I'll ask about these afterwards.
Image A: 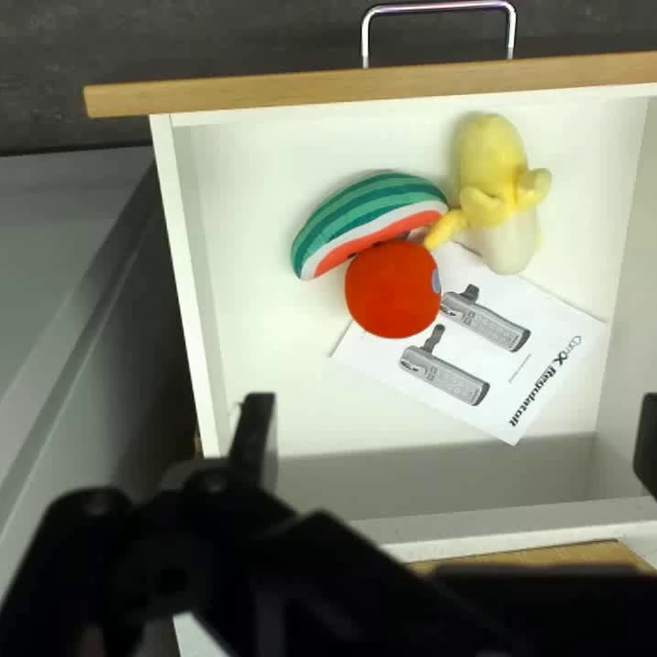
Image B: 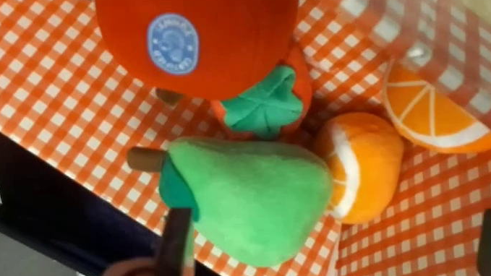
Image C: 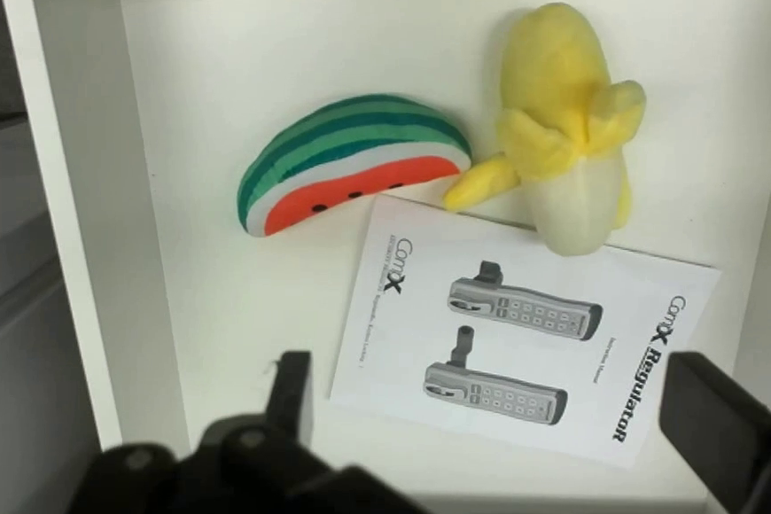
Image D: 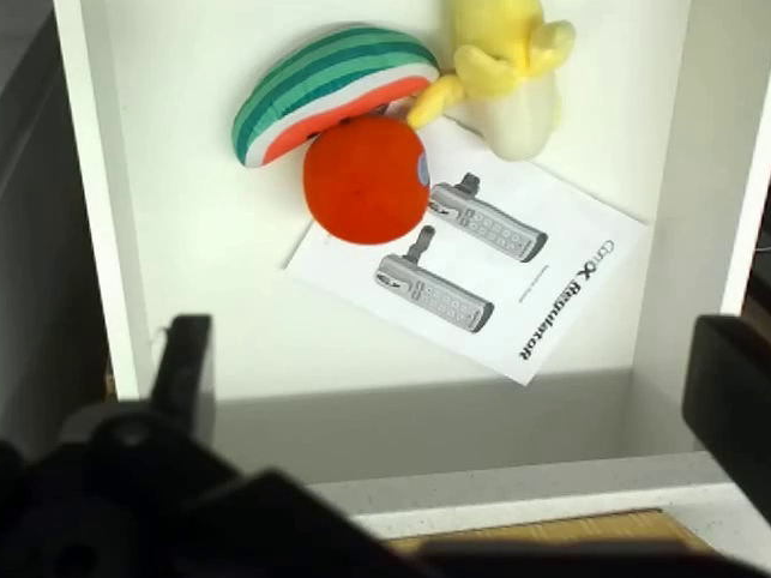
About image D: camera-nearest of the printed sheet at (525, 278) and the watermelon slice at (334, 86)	watermelon slice
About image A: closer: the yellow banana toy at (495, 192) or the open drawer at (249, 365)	yellow banana toy
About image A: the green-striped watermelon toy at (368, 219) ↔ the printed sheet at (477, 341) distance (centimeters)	18.4
